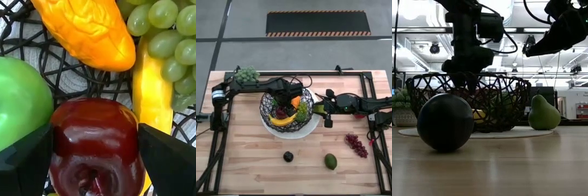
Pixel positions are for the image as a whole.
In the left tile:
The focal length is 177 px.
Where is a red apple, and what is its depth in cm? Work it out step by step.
Position in the image: (94, 136)
Edge pixels: (53, 146), (137, 146)
Apparent size = 137 - 53 = 84 px
Real size ≈ 4.7 cm
Depth = focal length * real size / apparent size = 177 * 4.7 / 84 = 9.9 cm
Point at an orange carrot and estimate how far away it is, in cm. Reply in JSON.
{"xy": [84, 30], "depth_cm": 10.9}
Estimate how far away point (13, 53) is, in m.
0.167
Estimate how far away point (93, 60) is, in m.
0.126
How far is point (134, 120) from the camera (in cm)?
11.2
